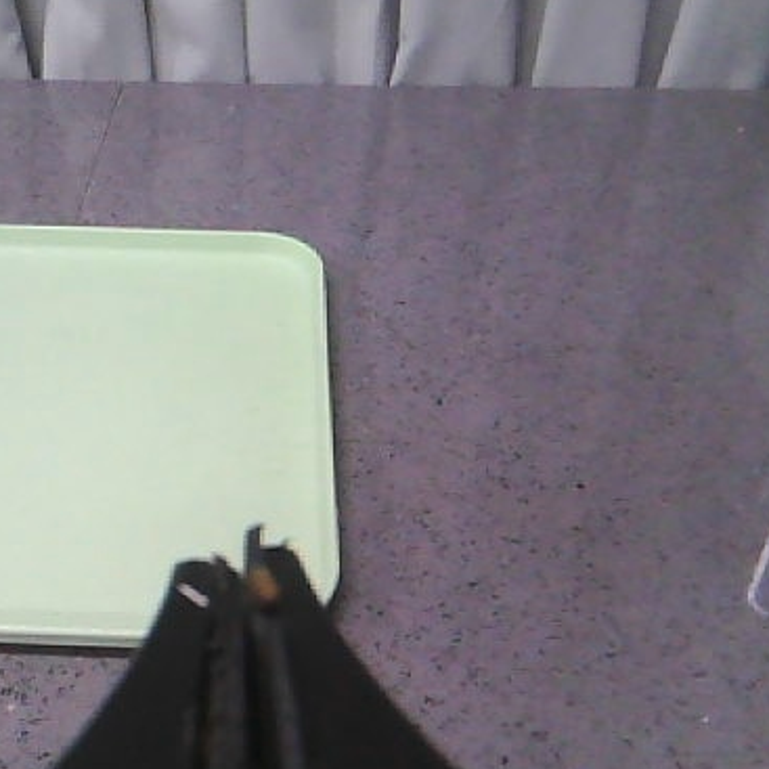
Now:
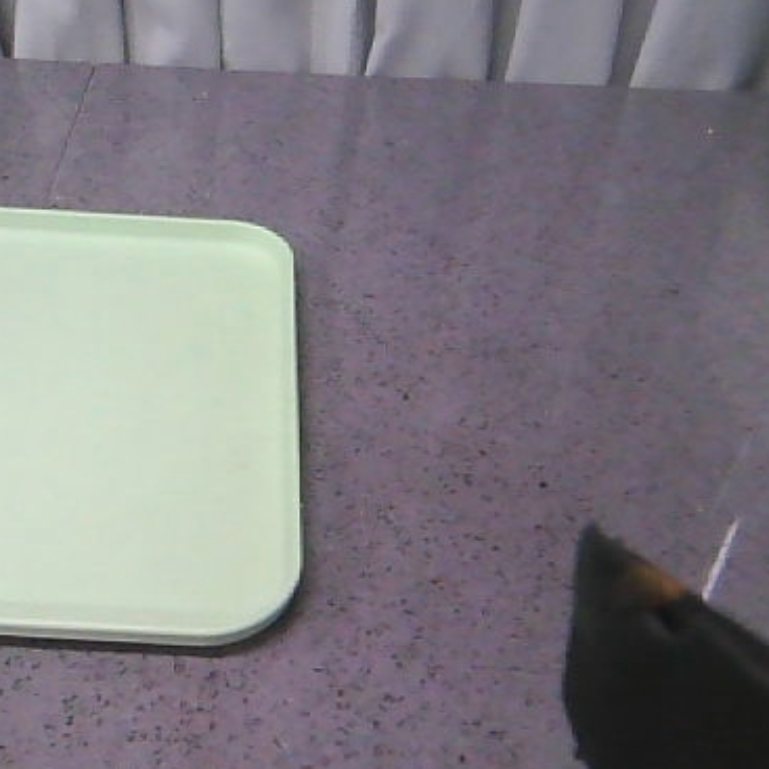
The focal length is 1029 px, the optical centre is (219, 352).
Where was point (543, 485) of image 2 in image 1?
[580, 486]
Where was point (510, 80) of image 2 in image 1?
[536, 85]
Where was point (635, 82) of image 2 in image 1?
[663, 83]
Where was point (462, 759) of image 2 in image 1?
[504, 760]
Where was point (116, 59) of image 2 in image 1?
[143, 77]
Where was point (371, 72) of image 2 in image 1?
[397, 81]
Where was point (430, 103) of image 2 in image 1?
[456, 110]
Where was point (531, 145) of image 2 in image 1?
[559, 149]
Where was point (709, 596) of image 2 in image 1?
[753, 594]
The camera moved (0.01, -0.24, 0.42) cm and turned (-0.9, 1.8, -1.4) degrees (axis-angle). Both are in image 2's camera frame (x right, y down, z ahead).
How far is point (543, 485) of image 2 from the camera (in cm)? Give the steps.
Same point in image 1: (580, 486)
Lens distortion: small
Without the rotation = (580, 486) rotated by (0.9, -1.8, 1.4) degrees = (540, 477)
Disparity in y = 477 - 485 = -8 px, too small to triangulate
Depth by eye ≈ 40.8 cm
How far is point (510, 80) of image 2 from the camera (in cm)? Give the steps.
Same point in image 1: (536, 85)
Lens distortion: small
Without the rotation = (536, 85) rotated by (0.9, -1.8, 1.4) degrees = (509, 78)
Disparity in y = 78 - 80 = -2 px, too small to triangulate
Depth by eye ≈ 72.5 cm
